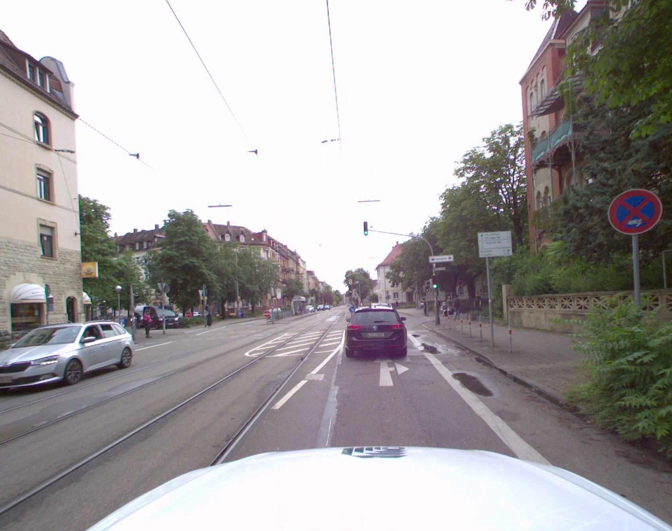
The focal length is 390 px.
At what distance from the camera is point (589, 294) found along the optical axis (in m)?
11.4

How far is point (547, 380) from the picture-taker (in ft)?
22.4

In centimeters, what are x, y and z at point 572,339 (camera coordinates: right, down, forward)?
(307, 95, 468)

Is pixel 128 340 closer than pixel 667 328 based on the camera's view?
No

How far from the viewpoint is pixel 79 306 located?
27.8 meters

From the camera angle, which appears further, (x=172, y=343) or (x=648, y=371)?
(x=172, y=343)

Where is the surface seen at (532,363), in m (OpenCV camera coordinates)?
(4.66, 2.27, 8.57)

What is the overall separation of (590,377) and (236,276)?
55448mm

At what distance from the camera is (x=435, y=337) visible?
16237 millimetres

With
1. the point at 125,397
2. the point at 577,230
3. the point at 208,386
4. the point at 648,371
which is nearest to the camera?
the point at 648,371

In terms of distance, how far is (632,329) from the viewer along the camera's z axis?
14.2 ft

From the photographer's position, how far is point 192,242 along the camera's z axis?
4507cm

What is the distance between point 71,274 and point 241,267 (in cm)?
3583

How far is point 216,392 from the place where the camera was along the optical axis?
23.2 ft

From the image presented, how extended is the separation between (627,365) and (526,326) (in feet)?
41.4

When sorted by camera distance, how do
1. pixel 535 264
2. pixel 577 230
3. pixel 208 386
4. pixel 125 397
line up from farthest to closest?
pixel 535 264
pixel 577 230
pixel 208 386
pixel 125 397

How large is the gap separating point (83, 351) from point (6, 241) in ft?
58.3

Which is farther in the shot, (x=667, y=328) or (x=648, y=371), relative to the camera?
(x=648, y=371)

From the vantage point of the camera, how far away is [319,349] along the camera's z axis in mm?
13234

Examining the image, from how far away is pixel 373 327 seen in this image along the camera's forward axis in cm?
990

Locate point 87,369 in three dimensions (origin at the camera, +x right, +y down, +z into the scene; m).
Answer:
(-6.08, 2.59, 9.95)

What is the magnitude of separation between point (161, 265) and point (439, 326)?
1585 inches

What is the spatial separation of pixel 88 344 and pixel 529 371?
10.6 m
